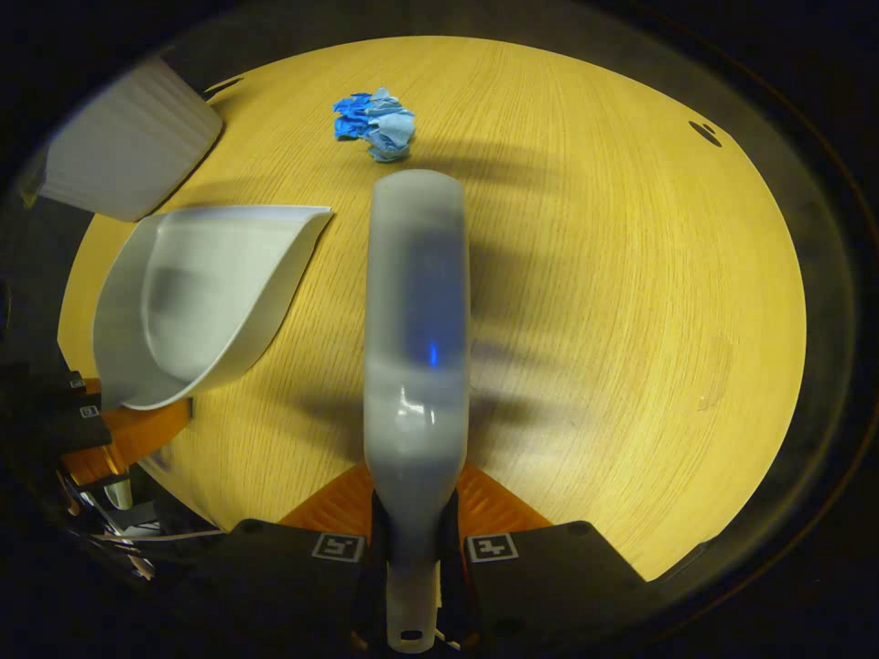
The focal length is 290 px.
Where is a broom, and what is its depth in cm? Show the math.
Pixel: (417, 320)
Opposite edges: (364, 414), (469, 414)
Apparent size = 469 - 364 = 105 px
Physical size: about 3.5 cm
Distance = focal length * physical size / apparent size = 290 * 3.5 / 105 = 9.7 cm
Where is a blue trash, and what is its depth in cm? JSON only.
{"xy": [376, 124], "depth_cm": 14.3}
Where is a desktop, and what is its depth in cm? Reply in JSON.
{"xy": [629, 302], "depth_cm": 13.0}
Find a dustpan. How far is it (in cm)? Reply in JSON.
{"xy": [208, 293], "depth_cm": 16.9}
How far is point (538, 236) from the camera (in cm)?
14.0
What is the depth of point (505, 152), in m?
0.147
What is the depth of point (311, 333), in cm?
15.8
